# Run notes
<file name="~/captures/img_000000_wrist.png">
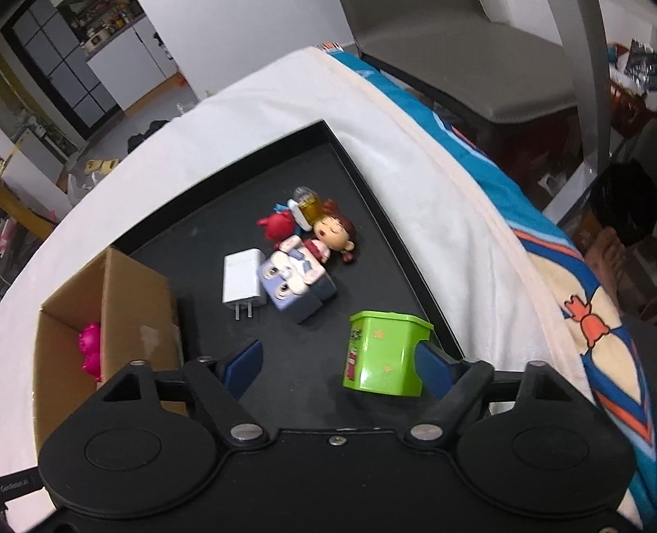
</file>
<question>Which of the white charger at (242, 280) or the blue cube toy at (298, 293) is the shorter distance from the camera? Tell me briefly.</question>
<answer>The blue cube toy, it seems.</answer>
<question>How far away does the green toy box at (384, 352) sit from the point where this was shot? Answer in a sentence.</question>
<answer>The depth is 170 millimeters.</answer>
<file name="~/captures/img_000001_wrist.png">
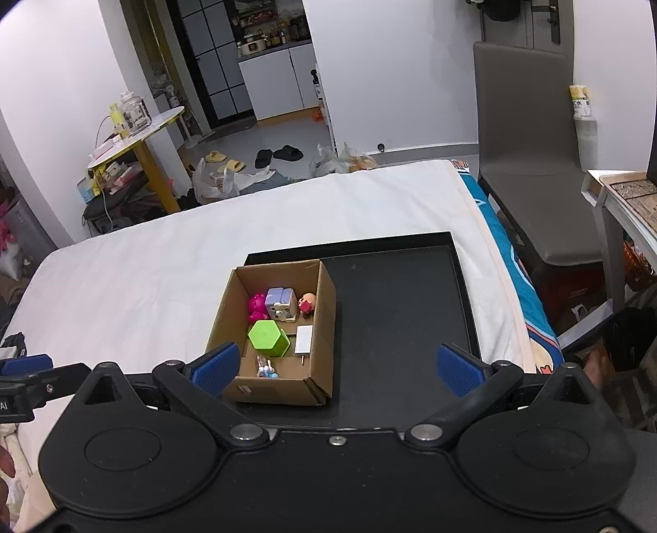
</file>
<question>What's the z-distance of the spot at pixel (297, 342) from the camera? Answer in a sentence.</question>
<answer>That's 439 millimeters.</answer>
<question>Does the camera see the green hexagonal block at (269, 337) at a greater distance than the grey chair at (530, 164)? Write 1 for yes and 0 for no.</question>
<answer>0</answer>
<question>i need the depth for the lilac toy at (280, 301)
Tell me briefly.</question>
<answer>Estimated at 470 millimeters.</answer>
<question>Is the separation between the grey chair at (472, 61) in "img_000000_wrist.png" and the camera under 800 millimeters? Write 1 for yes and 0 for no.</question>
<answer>1</answer>
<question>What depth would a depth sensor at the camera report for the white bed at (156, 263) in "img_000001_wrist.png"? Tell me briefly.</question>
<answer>Looks like 715 millimeters.</answer>
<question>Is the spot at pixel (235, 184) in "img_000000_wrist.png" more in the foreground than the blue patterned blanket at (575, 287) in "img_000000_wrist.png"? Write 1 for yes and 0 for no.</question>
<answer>0</answer>
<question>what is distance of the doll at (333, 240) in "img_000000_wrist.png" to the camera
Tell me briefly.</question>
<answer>Depth: 236 millimeters.</answer>
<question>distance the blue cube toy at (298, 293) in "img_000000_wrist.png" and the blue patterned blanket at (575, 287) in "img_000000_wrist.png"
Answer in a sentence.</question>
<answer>The distance is about 208 millimeters.</answer>
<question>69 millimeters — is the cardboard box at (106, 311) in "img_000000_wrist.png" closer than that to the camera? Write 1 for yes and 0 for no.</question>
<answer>0</answer>
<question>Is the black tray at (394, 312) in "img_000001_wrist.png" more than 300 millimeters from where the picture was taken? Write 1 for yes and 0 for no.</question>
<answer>1</answer>
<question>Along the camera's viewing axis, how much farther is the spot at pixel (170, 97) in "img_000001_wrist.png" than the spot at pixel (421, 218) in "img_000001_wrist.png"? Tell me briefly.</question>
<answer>Around 1766 millimeters deeper.</answer>
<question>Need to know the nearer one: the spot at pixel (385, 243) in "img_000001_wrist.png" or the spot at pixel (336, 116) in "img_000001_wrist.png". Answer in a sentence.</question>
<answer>The spot at pixel (385, 243) in "img_000001_wrist.png" is nearer the lens.</answer>
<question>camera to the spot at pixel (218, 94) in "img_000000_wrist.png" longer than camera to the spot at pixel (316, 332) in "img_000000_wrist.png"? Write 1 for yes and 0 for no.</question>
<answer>1</answer>
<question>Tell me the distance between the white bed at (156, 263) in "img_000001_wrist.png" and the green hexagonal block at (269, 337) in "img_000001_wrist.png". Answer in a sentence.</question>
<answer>That's roughly 500 millimeters.</answer>
